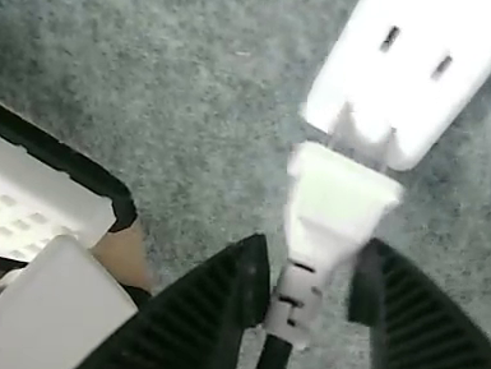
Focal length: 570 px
Which one is farther, camera-wise: the outlet socket near (422, 48) or pixel (481, 281)?
(A) pixel (481, 281)
(B) the outlet socket near (422, 48)
Answer: A
Which one is farther, camera-wise: pixel (410, 225) or pixel (311, 288)?
(A) pixel (311, 288)
(B) pixel (410, 225)
Answer: B
Which one is farther, camera-wise: pixel (41, 196) or pixel (301, 13)?
(A) pixel (41, 196)
(B) pixel (301, 13)
Answer: A
Which one is farther, camera-wise: pixel (98, 365) or pixel (424, 117)?
(A) pixel (424, 117)
(B) pixel (98, 365)
Answer: A
What is the true 3D distance from the outlet socket near (422, 48) to pixel (481, 281)?
(A) 84 mm
(B) 43 mm
(C) 22 mm
(D) 165 mm
Answer: A
Let me check the distance from pixel (41, 196) to pixel (311, 288).
(A) 41 mm
(B) 103 mm
(C) 65 mm
(D) 163 mm
Answer: B
Can you estimate how far pixel (301, 13) is from pixel (98, 365)?
(A) 89 mm
(B) 62 mm
(C) 129 mm
(D) 187 mm
Answer: A
